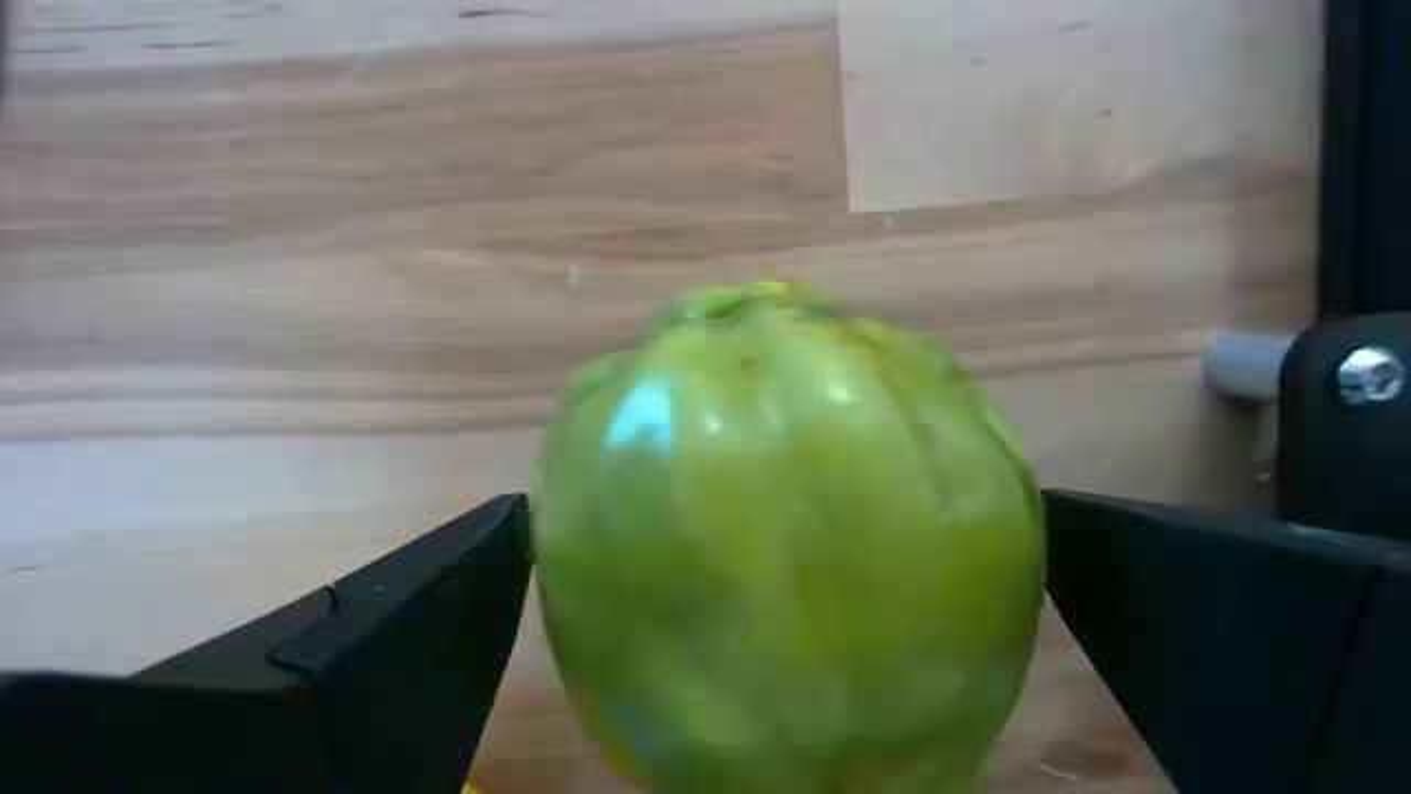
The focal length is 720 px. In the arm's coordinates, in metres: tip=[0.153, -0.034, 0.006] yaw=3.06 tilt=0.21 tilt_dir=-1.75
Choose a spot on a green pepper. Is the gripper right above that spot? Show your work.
Green pepper: at (788, 561)
Where the gripper would land: (789, 520)
Error right in the picture ≈ -0.003 m
Error up in the picture ≈ 0.004 m
Picture right, in the arm's axes = (cos(yaw), sin(yaw)) = (cos(3.06), sin(3.06)) = (-0.997, 0.082)
Picture up, in the arm's axes = (-sin(yaw), cos(yaw)) = (-0.082, -0.997)
Move = error right · picture right + error up · picture up = -0.003 · (-0.997, 0.082) + 0.004 · (-0.082, -0.997) = (0.003, -0.004) m
Target = tip + move = (0.153, -0.034) + (0.003, -0.004) = (0.156, -0.038) m
Length of the move = √(0.003² + (-0.004)²) = 0.005 m
Lined up (within 0.02 m)? 0.005 < 0.02, so yes
